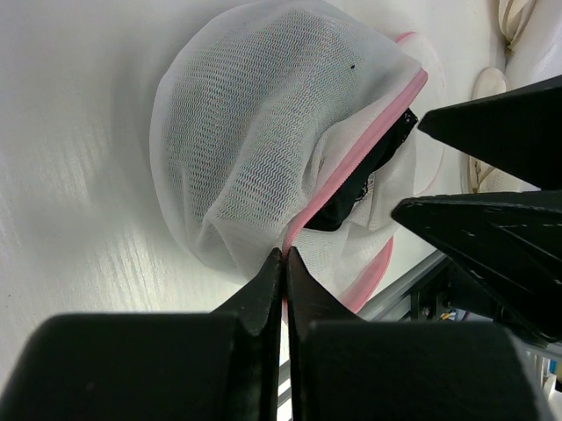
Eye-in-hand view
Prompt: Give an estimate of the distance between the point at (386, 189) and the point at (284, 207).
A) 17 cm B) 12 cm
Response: B) 12 cm

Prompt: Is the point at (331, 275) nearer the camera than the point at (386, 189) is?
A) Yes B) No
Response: A) Yes

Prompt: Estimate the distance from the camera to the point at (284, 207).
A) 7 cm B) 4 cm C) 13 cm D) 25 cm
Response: C) 13 cm

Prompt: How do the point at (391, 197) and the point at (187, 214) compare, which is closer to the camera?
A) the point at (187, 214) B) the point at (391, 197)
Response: A) the point at (187, 214)

